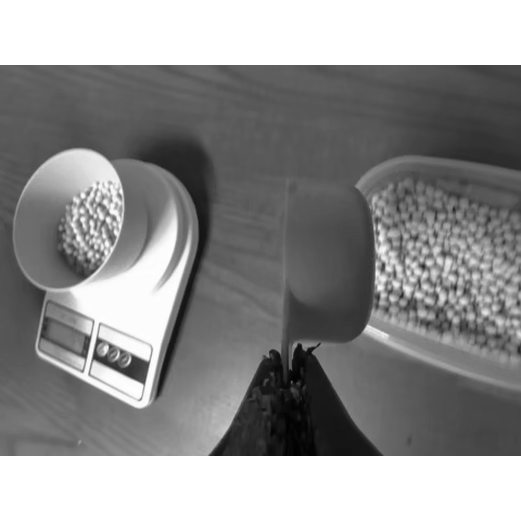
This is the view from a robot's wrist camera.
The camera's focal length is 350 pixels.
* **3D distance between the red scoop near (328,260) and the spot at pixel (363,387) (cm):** 22
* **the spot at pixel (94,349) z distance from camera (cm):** 35
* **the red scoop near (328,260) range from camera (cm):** 9
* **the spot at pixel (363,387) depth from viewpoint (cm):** 28
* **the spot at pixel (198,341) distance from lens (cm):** 33
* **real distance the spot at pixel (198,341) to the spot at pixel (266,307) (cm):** 7
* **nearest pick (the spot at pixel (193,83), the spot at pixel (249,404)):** spot at pixel (249,404)
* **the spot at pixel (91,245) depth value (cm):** 32
